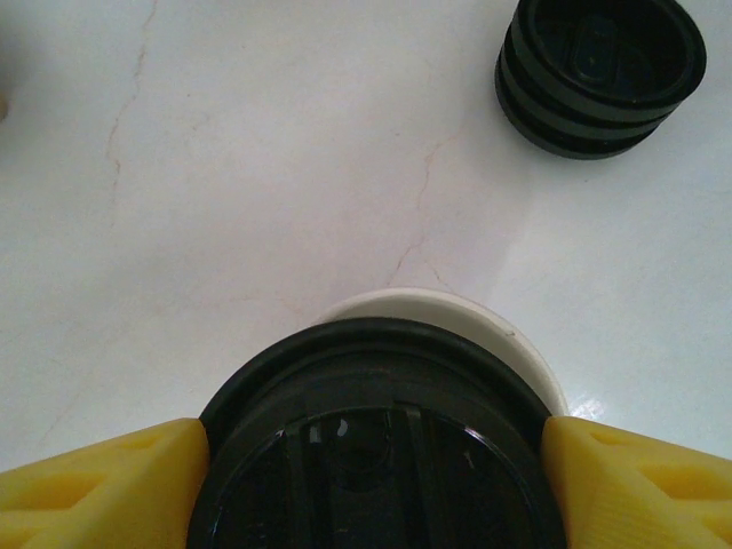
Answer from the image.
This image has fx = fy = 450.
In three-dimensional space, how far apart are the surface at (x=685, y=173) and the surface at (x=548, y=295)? 10.8 cm
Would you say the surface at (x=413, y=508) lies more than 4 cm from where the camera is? Yes
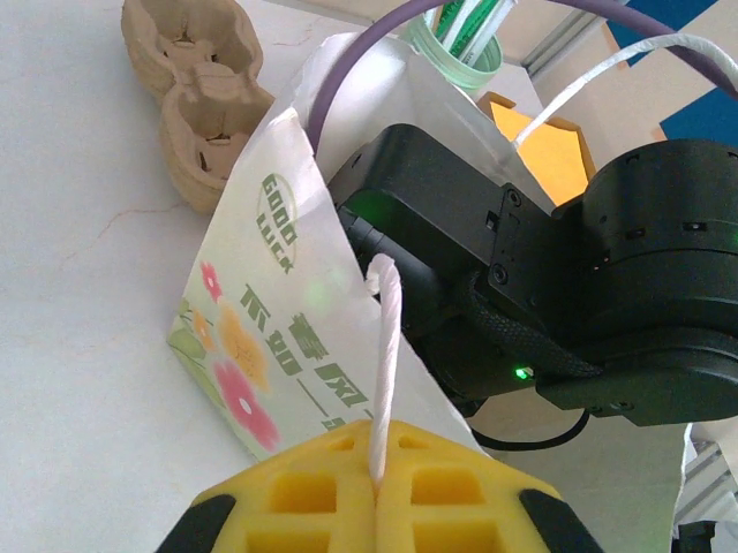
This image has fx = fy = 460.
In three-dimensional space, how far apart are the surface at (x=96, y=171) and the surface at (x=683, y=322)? 41.8 cm
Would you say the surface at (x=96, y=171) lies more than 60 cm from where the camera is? No
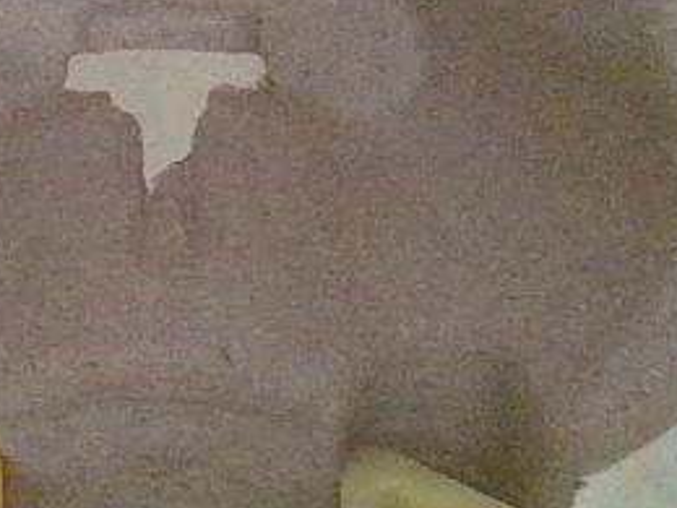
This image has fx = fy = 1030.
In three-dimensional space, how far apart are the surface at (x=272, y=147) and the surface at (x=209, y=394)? 3.3 cm
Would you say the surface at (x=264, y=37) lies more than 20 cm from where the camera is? No
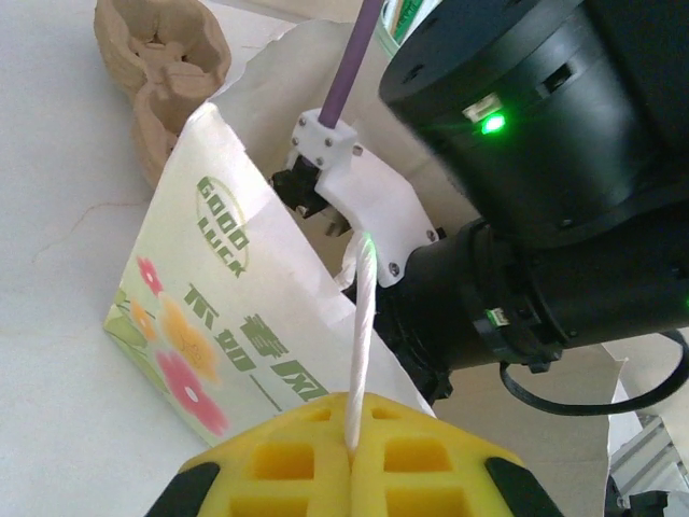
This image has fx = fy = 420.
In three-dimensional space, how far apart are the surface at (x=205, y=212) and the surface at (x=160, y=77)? 27.7 cm
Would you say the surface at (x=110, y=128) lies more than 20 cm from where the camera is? Yes
